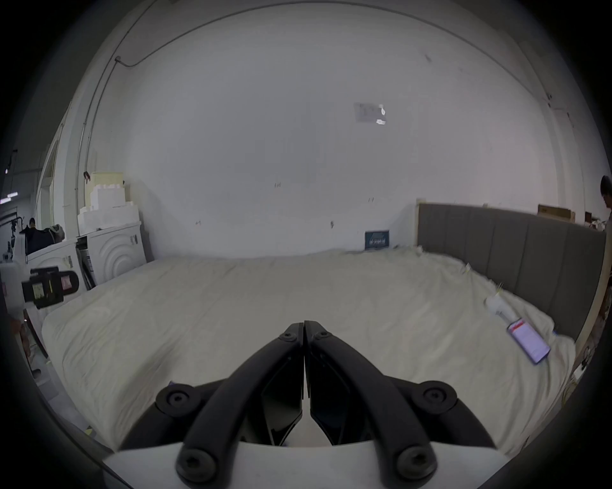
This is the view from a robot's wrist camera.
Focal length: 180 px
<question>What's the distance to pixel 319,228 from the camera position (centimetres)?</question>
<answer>roughly 119.4 centimetres</answer>
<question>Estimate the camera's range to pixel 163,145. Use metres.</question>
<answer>roughly 1.078 metres</answer>
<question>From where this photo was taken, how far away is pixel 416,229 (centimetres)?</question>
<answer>roughly 107.2 centimetres</answer>
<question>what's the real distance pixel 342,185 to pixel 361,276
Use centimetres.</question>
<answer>roughly 65.7 centimetres</answer>
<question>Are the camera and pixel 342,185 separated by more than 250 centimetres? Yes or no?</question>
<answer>no</answer>
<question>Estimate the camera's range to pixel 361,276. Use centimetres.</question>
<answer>roughly 72.3 centimetres</answer>
